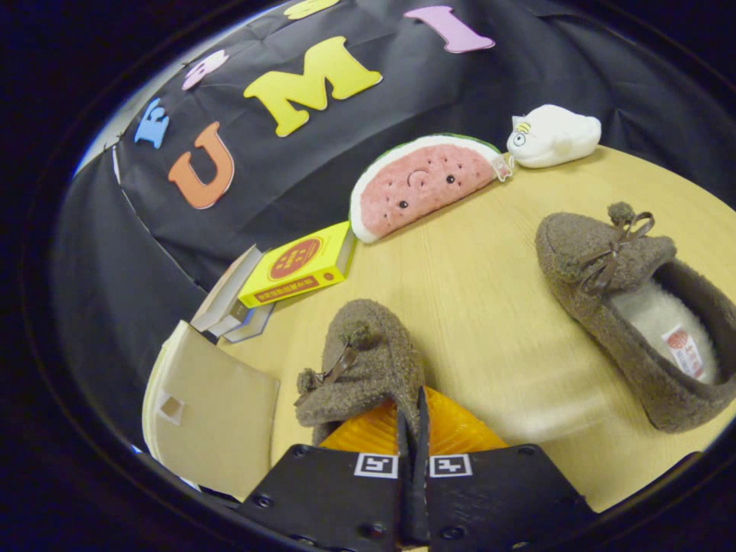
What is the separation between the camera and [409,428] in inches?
3.62

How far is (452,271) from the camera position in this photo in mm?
280

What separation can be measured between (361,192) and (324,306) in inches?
9.30

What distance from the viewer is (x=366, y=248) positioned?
1.577 feet

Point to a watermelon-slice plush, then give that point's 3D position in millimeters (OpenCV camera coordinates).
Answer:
(419,184), at (79, -175, 378)

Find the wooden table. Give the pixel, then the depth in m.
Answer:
[493, 307], 0.206 m

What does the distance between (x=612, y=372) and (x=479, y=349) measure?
117 millimetres

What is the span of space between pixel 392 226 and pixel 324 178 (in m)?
0.394

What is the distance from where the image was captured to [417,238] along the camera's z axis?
0.389 metres

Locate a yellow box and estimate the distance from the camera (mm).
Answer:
[299, 264], 468 mm

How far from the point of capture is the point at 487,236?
0.284 meters

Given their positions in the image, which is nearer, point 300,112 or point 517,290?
point 517,290

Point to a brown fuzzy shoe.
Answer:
(362, 368)

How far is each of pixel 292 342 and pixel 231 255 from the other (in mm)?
712

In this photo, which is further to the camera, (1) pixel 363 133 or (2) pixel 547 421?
(1) pixel 363 133

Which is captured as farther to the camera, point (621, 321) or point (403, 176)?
point (403, 176)

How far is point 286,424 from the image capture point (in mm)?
259

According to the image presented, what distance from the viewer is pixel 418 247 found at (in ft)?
1.199

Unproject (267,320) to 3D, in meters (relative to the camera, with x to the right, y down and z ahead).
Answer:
(-0.235, 0.113, 0.526)

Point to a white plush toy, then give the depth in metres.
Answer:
[552,135], 0.251 metres

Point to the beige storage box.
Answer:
(211, 414)

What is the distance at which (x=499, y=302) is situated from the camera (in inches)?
8.08

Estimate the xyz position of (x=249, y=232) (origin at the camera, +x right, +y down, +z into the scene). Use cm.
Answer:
(-45.2, -18.1, 83.4)
